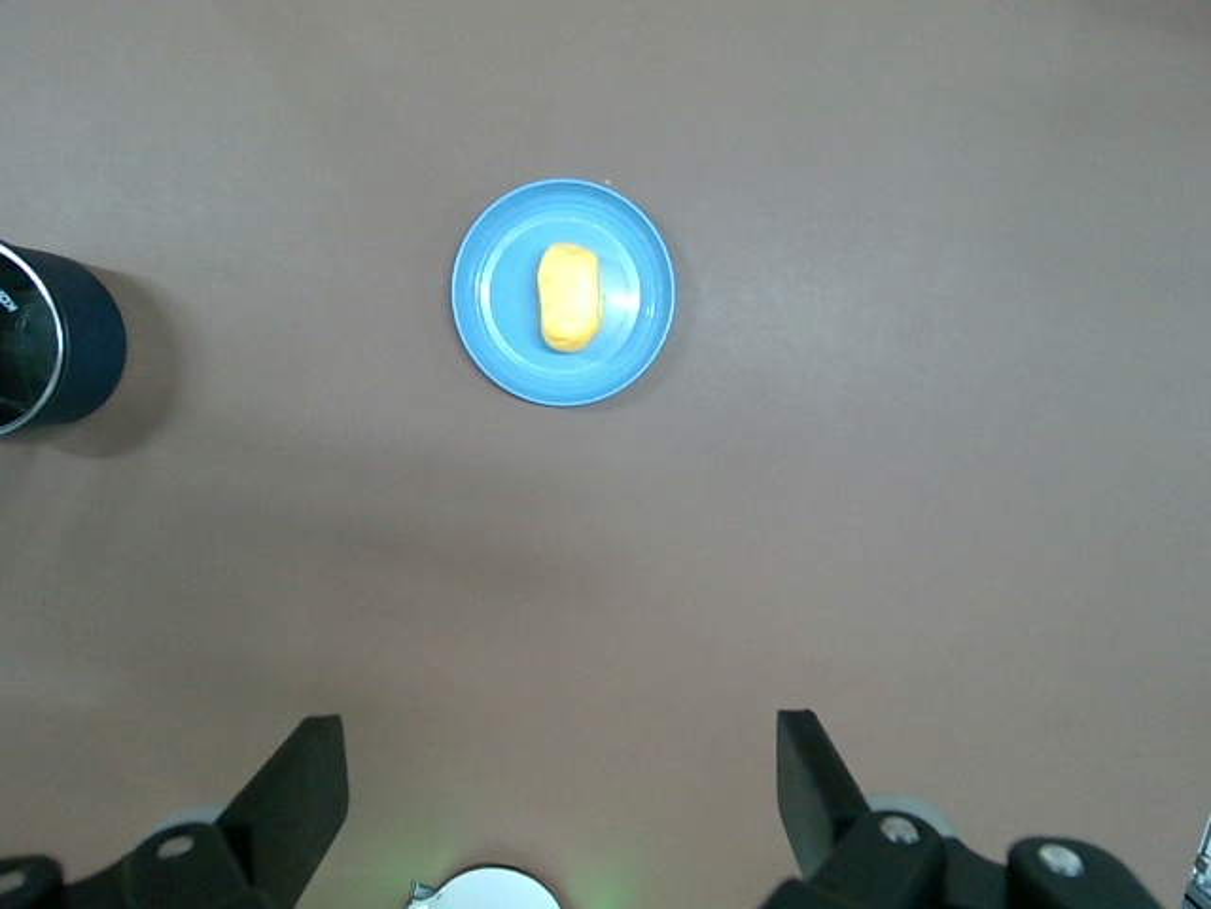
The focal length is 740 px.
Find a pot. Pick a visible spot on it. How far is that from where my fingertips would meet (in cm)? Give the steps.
Where the fingertips would meet: at (561, 724), depth ~ 16.4 cm
Pot: at (67, 341), depth ~ 60.1 cm
Ahead = object depth - fingertip depth = 60.1 - 16.4 = 43.7 cm
Right of the fingertips ~ -43.9 cm
Down from the fingertips ~ -15.6 cm
Total distance = sqrt(ahead**2 + right**2 + down**2) = sqrt(43.7**2 + (-43.9)**2 + (-15.6)**2) = 63.9 cm
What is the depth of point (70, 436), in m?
0.696
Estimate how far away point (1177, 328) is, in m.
0.663
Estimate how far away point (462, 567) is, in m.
0.704
